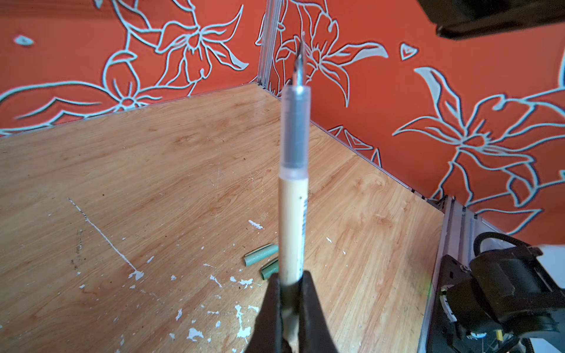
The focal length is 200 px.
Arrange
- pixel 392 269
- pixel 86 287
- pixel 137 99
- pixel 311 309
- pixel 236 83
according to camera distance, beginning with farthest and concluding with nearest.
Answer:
pixel 236 83 → pixel 137 99 → pixel 392 269 → pixel 86 287 → pixel 311 309

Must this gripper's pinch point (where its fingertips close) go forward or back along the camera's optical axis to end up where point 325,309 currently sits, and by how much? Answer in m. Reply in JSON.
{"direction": "forward", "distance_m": 0.198}

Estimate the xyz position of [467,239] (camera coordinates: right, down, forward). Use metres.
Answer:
(0.415, 0.153, 0.458)

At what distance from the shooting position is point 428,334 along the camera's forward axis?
0.991ft

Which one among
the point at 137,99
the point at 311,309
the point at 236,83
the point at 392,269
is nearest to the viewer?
the point at 311,309

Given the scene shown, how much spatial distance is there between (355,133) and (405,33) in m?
0.273

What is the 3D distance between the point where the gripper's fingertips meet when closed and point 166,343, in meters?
0.238

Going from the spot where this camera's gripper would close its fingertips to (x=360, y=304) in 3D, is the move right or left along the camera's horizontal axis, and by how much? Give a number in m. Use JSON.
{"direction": "right", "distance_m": 0.114}

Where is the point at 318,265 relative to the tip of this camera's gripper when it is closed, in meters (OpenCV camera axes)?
(0.054, 0.100, 0.240)

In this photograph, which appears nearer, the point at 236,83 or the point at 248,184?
the point at 248,184

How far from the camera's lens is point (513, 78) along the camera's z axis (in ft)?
1.310

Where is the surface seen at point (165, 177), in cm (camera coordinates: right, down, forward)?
(-23.3, 1.4, 37.8)

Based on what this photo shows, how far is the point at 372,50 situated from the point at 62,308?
730 mm

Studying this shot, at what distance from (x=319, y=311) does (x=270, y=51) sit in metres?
0.806

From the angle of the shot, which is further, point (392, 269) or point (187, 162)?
point (187, 162)

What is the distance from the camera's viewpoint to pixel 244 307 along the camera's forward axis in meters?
0.270

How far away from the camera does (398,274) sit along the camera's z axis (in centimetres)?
35.7

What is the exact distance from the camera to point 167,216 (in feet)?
1.078

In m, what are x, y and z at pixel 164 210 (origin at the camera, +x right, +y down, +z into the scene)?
(-0.207, 0.065, 0.334)

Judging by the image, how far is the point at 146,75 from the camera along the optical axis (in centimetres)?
49.8

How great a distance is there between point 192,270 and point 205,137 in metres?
0.291

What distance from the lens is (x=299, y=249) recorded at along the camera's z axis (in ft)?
0.274

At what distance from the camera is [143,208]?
0.328 metres

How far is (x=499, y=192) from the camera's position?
48.6cm

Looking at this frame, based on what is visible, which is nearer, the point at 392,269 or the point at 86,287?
the point at 86,287

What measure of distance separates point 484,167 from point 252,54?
2.461 ft

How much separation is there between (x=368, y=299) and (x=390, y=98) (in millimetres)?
473
